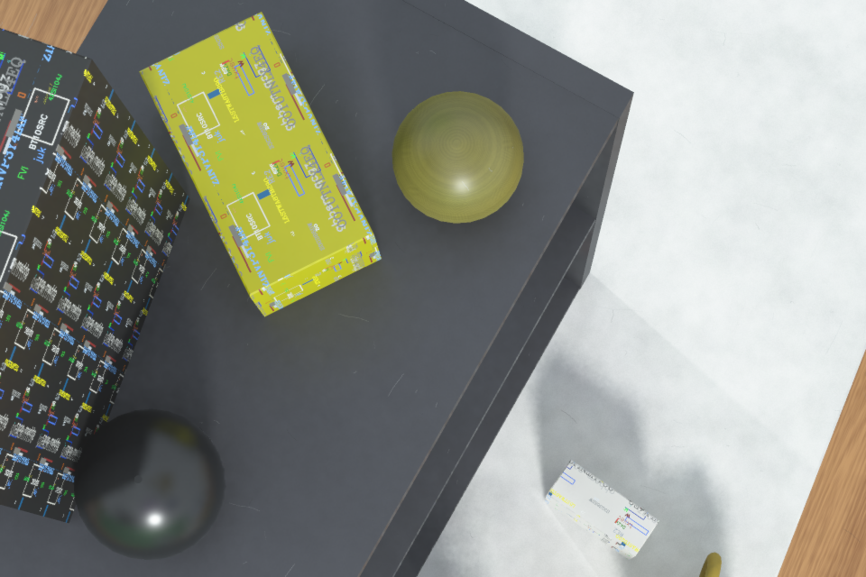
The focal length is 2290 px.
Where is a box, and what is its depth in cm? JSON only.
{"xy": [262, 164], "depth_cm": 111.3}
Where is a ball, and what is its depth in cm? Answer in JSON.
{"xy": [457, 157], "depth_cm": 111.8}
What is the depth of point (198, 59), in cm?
112.2
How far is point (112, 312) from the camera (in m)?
1.093
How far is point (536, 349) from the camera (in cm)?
174.4
